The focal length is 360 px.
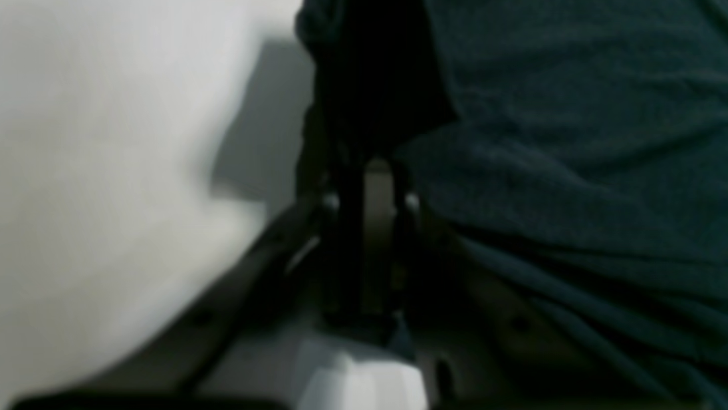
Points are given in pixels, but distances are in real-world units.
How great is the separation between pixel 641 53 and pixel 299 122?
0.597ft

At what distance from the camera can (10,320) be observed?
8.6 cm

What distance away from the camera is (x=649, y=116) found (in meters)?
0.18

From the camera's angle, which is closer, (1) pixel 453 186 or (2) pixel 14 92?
(2) pixel 14 92

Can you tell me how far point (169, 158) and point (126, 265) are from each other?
0.106 ft

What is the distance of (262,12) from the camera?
122 millimetres

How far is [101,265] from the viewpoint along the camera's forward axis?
0.10 m

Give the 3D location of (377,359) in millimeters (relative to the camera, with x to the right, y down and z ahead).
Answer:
(5, 52, 121)

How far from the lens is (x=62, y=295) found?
0.09 meters

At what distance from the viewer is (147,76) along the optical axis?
10.6 cm

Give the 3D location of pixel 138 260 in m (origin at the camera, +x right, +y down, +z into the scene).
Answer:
(-0.062, 0.015, 0.099)

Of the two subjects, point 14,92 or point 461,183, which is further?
point 461,183

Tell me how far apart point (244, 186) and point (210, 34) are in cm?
5.0

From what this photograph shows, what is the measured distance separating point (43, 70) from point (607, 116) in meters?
0.22

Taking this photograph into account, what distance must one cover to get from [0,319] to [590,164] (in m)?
0.21

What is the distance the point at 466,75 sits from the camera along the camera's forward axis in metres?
0.15

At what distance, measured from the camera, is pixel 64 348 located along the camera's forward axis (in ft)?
0.29

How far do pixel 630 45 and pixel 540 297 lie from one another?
139 millimetres

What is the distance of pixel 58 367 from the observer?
0.09 metres

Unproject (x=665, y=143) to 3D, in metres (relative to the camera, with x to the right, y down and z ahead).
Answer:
(0.148, -0.030, 0.177)

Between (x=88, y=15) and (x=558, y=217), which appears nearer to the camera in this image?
(x=88, y=15)
